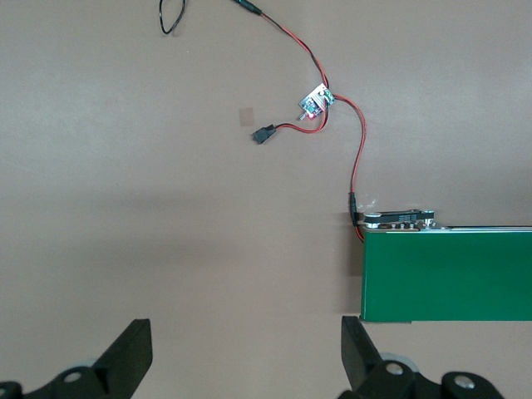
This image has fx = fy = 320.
Can you estimate how wide the small circuit board actually is? (Unit: cm) Answer in JSON.
Answer:
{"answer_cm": 3.6}
Give me the longest visible dimension of the small circuit board. (Unit: cm) Answer in JSON.
Answer:
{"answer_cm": 6.5}
What distance separates the small circuit board from the camera? (Unit: cm) Answer in JSON.
Answer:
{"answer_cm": 52.3}
